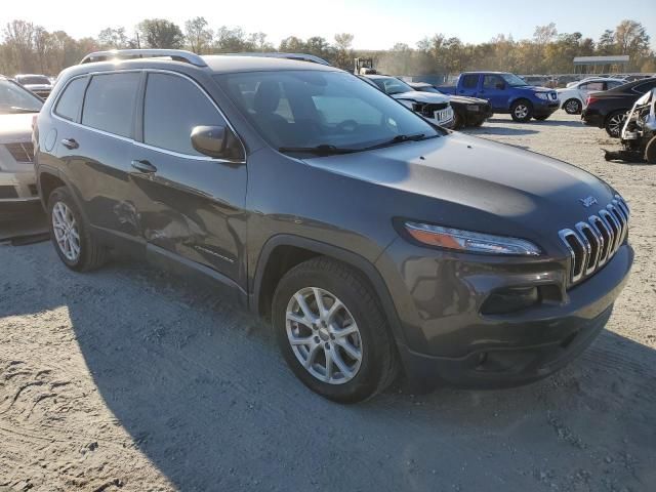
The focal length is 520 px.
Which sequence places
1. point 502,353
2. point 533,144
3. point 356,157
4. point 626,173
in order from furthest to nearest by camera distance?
point 533,144 > point 626,173 > point 356,157 > point 502,353

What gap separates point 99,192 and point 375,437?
2.82 meters

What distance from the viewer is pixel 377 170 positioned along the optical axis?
105 inches

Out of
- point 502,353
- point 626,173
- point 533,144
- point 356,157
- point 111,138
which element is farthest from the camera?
point 533,144

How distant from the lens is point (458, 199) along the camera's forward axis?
7.72 ft

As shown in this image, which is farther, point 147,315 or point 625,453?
point 147,315

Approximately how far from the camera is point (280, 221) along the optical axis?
271 centimetres

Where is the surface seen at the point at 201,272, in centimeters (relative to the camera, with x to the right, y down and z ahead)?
(-81, 17, 330)

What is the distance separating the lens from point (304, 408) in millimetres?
2809

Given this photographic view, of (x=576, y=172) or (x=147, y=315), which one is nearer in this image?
(x=576, y=172)

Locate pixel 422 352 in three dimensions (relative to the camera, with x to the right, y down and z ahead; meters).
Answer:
(0.43, 0.48, 2.36)

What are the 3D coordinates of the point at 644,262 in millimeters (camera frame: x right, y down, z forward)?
(2824, 151, 4625)

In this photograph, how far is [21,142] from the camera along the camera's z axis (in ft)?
18.7

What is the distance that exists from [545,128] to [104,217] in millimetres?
15775

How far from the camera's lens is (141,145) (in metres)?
3.56

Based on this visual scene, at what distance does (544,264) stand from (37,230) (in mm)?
5784

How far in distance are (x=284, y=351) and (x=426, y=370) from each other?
917mm

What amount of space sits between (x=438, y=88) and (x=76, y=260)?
1704 cm

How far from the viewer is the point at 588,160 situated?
1023cm

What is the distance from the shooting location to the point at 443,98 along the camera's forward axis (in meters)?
13.4

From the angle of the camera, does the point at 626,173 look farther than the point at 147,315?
Yes

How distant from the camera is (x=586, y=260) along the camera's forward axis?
7.80ft

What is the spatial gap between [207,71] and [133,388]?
6.48 ft
